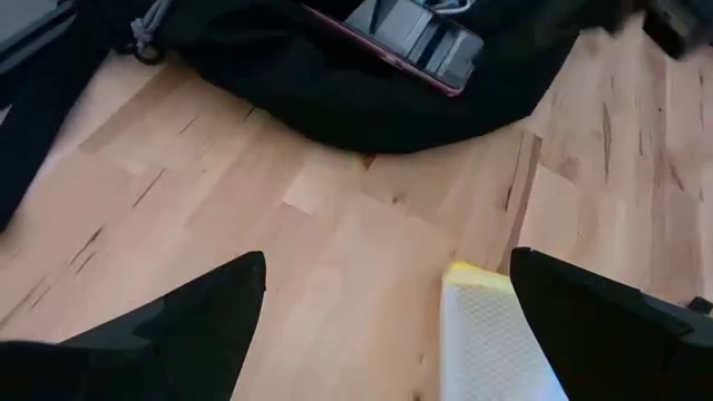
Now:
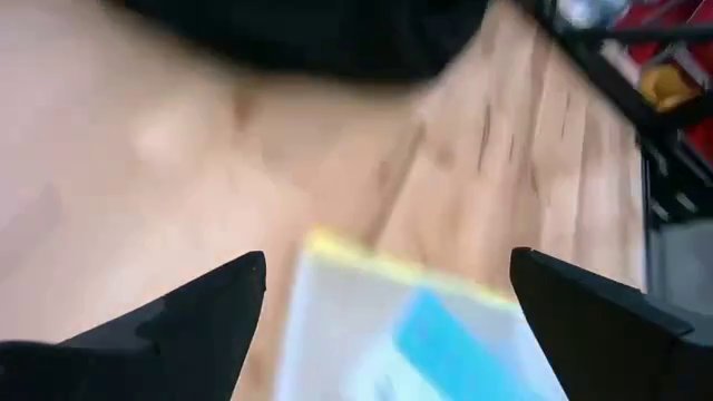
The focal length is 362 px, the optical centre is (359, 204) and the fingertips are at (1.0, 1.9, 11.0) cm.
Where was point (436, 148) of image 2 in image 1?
[555, 161]
